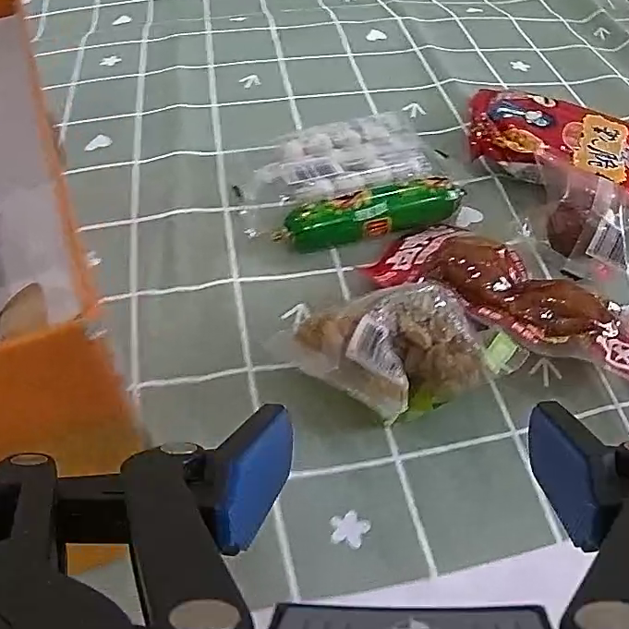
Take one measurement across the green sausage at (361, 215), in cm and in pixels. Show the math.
True size: about 9.1 cm
Endpoints: (280, 232), (463, 194)
Size in pixels = sqrt((463 - 280)^2 + (232 - 194)^2) = 187 px
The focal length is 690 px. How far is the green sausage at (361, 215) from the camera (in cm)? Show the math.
Depth = focal length * true size / size in pixels = 690 * 9.1 / 187 = 33.6 cm
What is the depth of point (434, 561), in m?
0.219
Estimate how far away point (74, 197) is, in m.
0.329
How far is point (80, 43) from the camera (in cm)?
44.7
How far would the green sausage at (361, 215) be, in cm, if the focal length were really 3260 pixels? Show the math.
Depth = focal length * true size / size in pixels = 3260 * 9.1 / 187 = 158.6 cm
